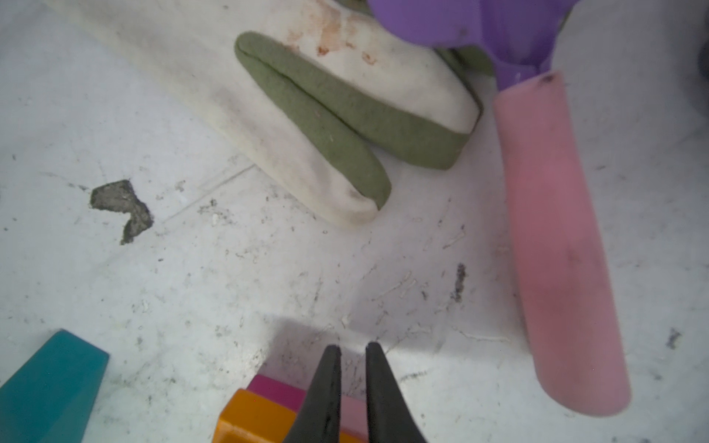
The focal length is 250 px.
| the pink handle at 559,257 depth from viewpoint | 7 cm |
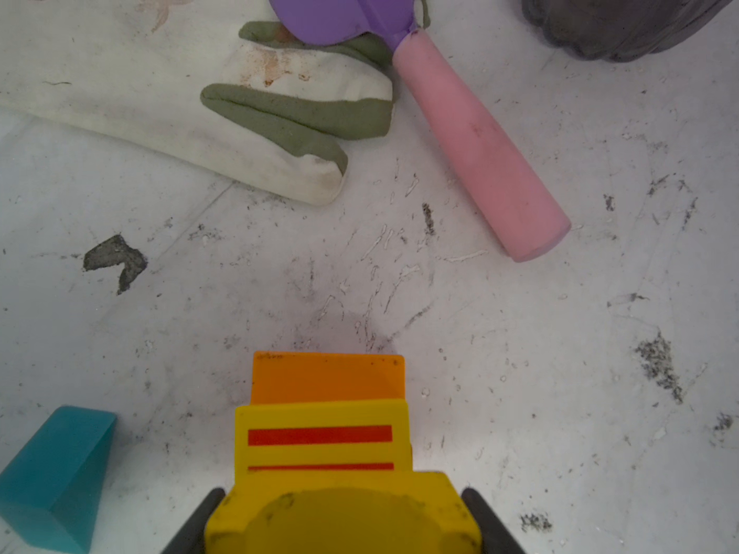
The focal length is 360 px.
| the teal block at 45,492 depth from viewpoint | 14 cm |
